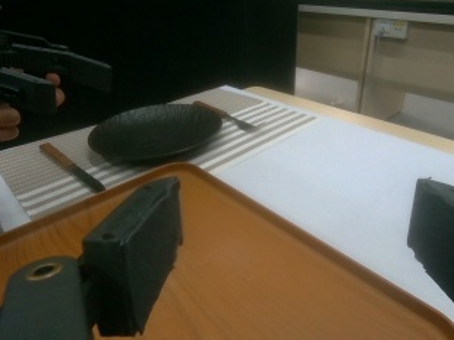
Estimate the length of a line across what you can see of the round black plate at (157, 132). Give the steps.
Physical size ~ 20.4 cm
Edge pixels: (88, 141), (221, 124)
Apparent size = sqrt((221 - 88)**2 + (141 - 124)**2) = 134 px
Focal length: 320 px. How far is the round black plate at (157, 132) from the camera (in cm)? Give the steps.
Distance from the camera = focal length * physical size / apparent size = 320 * 20.4 / 134 = 48.7 cm
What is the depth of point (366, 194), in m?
0.390
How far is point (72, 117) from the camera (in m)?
0.635
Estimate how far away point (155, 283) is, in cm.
7.4
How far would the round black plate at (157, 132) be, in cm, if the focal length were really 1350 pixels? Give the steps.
Distance from the camera = focal length * physical size / apparent size = 1350 * 20.4 / 134 = 205.5 cm
